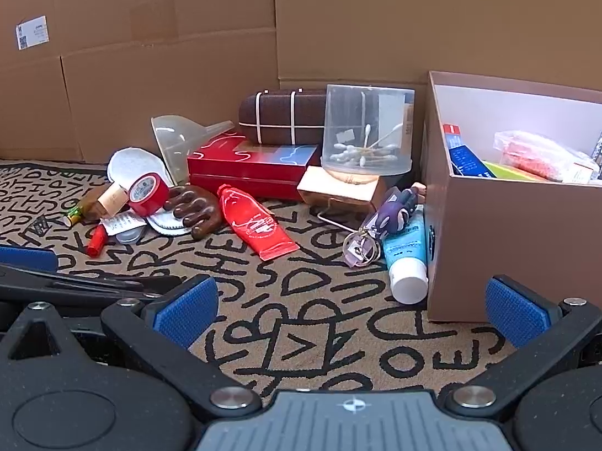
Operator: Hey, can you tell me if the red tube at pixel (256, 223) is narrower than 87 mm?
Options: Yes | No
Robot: Yes
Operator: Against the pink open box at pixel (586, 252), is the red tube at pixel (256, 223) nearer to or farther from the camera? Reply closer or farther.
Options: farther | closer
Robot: farther
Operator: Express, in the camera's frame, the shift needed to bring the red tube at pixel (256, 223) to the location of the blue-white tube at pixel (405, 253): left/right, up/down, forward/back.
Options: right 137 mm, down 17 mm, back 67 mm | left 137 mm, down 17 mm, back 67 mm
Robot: right 137 mm, down 17 mm, back 67 mm
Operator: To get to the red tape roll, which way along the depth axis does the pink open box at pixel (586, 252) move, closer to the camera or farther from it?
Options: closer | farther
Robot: farther
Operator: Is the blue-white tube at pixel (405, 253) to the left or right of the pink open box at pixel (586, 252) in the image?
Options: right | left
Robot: left
